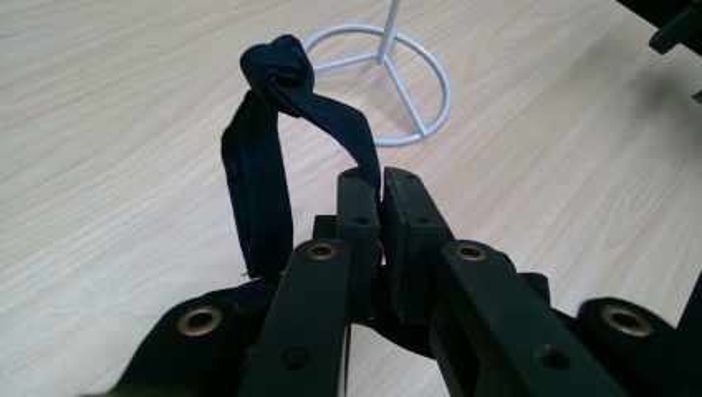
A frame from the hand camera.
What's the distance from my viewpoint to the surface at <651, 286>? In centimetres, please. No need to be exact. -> That's 27 centimetres.
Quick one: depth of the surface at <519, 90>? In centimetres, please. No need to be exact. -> Maybe 34 centimetres.
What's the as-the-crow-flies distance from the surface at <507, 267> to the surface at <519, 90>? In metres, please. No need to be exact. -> 0.32 metres or so.
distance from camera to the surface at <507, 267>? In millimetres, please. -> Approximately 71 millimetres.
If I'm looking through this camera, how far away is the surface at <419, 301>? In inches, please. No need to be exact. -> Somewhere near 3 inches.
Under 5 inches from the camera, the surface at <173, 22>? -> No
